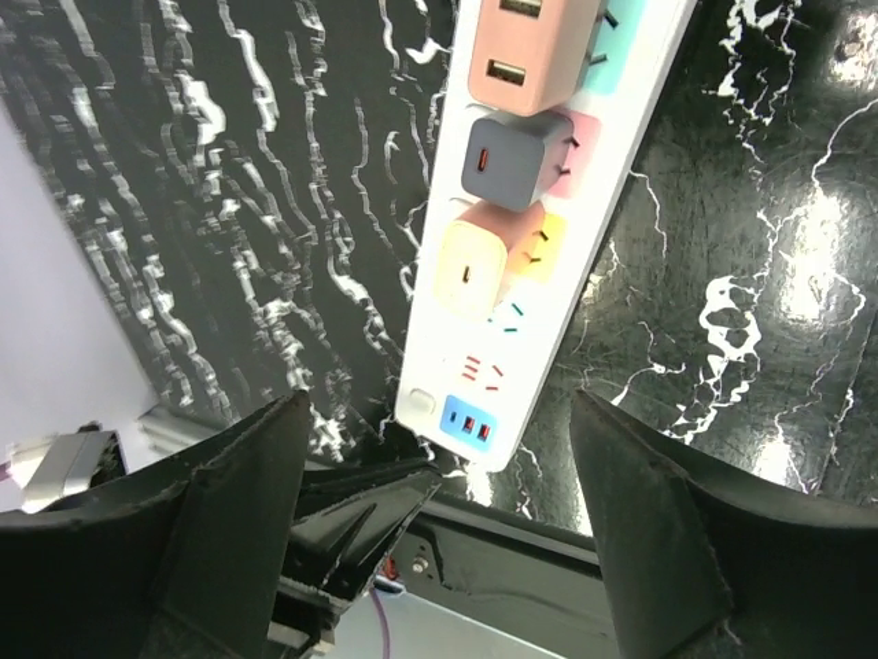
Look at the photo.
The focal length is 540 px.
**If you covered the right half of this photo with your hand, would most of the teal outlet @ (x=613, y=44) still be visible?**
no

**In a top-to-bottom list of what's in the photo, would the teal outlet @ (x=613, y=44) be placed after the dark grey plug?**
no

